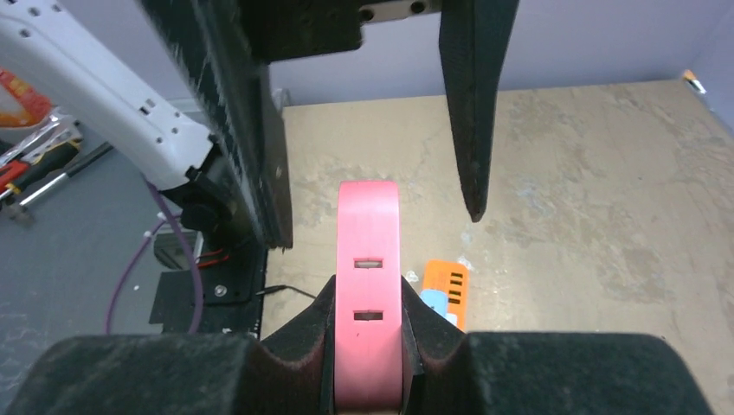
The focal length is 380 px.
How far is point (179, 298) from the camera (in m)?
0.45
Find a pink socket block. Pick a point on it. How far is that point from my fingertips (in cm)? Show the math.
Where the fingertips would meet: at (369, 279), depth: about 14.8 cm
Pink socket block: at (368, 316), depth: about 9.0 cm
Forward = object depth - fingertip depth = 9.0 - 14.8 = -5.8 cm
Right of the fingertips: about 0.1 cm
Down from the fingertips: about -0.1 cm
Straight-line distance = sqrt(forward^2 + right^2 + down^2) = sqrt((-5.8)^2 + 0.1^2 + (-0.1)^2) = 5.8 cm
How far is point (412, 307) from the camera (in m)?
0.10
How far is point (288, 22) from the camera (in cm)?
13.7
